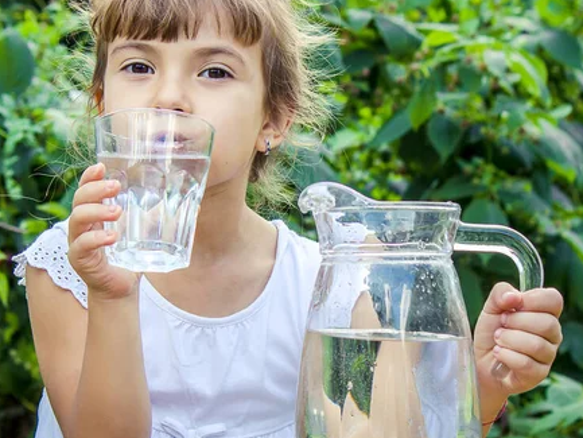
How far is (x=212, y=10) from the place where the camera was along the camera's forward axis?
4.68 ft

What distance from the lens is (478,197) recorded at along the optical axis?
2326 mm

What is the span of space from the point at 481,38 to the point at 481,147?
0.36 m

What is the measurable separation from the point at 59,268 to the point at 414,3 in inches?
45.6

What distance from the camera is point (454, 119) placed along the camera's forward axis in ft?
7.74

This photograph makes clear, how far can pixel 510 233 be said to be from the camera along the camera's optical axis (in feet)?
3.64

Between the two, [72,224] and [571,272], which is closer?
[72,224]

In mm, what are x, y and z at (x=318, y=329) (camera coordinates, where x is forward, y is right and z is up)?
(1021, 28, -113)

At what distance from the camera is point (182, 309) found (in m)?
1.62

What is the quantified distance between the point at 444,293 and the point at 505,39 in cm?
147

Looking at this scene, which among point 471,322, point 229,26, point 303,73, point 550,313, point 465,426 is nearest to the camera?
point 465,426

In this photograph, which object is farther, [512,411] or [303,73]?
[512,411]

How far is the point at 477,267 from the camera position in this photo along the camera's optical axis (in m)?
2.40

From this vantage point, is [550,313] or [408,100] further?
[408,100]

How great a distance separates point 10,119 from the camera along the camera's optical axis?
2.28 metres

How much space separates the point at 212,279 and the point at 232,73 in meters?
0.39

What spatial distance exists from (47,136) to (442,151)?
92cm

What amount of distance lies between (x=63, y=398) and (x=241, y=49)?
1.84 feet

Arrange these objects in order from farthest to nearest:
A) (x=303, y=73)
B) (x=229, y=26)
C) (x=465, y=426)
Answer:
(x=303, y=73) → (x=229, y=26) → (x=465, y=426)

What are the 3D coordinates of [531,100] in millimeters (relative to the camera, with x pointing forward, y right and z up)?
(2580, 614, 304)

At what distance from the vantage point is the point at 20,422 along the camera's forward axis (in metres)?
2.63

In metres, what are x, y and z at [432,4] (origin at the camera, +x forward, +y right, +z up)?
(2.61, 0.37, 0.56)

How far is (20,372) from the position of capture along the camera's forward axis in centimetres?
240
